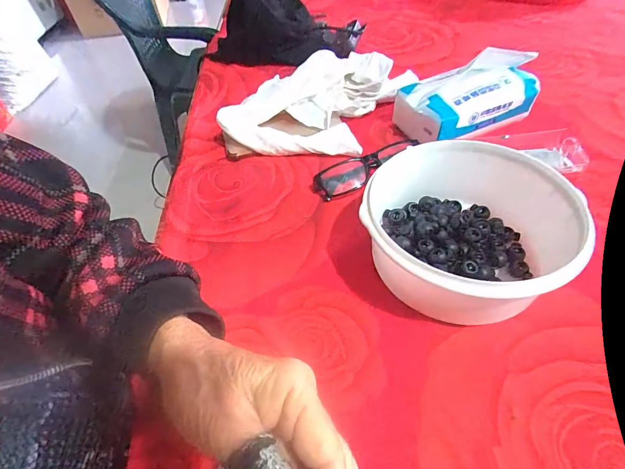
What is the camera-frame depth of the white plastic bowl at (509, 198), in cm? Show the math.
Edges: (361, 223), (594, 223)
Real span parallel to the image plane ≈ 20.2 cm
Span in the image = 594 - 361 = 233 px
Focal length ≈ 340 px
Distance from the camera = focal length · real span / span in the image = 340 · 20.2 / 233 = 29.5 cm
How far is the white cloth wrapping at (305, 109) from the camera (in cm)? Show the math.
Edges: (216, 120), (418, 79)
Real span parallel to the image plane ≈ 28.6 cm
Span in the image = √((418 - 216)² + (120 - 79)²) = 206 px
Distance from the camera = focal length · real span / span in the image = 340 · 28.6 / 206 = 47.2 cm
